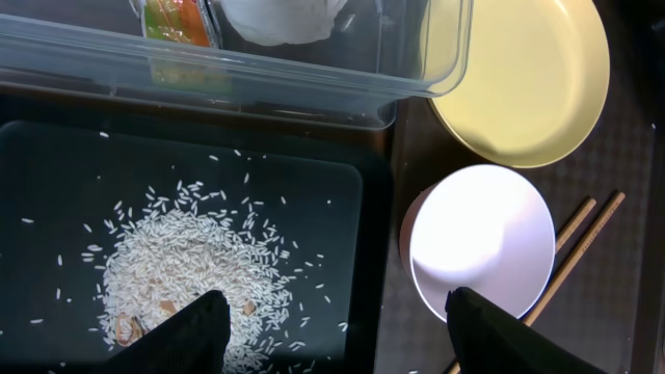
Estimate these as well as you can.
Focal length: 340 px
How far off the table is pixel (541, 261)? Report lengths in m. 0.04 meters.
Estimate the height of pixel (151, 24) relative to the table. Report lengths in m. 0.02 meters.
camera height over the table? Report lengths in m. 0.25 meters.
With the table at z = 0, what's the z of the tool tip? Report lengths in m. 0.16 meters.
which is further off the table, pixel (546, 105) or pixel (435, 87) Pixel (435, 87).
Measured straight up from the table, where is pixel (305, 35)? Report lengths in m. 0.02 meters.
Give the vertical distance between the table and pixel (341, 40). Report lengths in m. 0.00 meters.
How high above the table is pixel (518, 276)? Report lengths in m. 0.03 meters.
